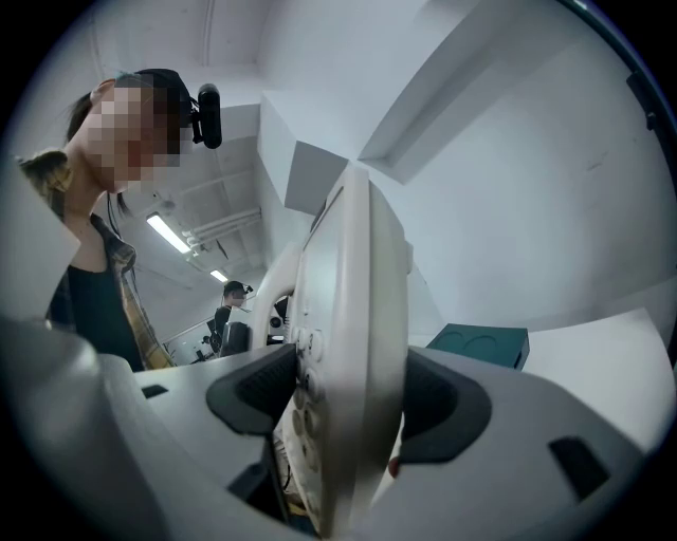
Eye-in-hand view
What's the range from the camera to the spot at pixel [227, 150]? Give it in m. Return JSON.
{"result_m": 1.410}

Is the spot at pixel [464, 173] or the spot at pixel [445, 208] the nearer one? Return JSON.
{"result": "spot at pixel [464, 173]"}

I'm trying to figure out if the spot at pixel [419, 127] or the spot at pixel [220, 230] is closer to the camera. Which? Return JSON.
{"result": "spot at pixel [419, 127]"}

